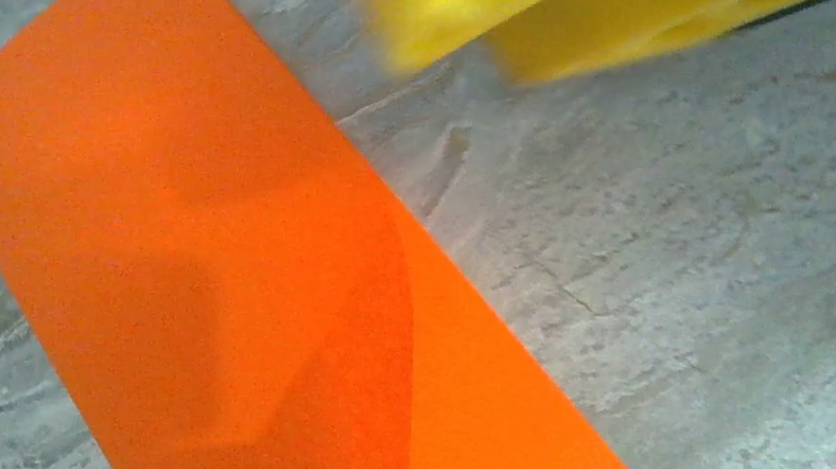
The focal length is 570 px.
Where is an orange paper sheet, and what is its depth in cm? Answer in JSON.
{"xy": [270, 351], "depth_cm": 13.7}
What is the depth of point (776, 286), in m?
0.121
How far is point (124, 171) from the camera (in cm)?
15.3
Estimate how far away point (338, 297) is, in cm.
13.7
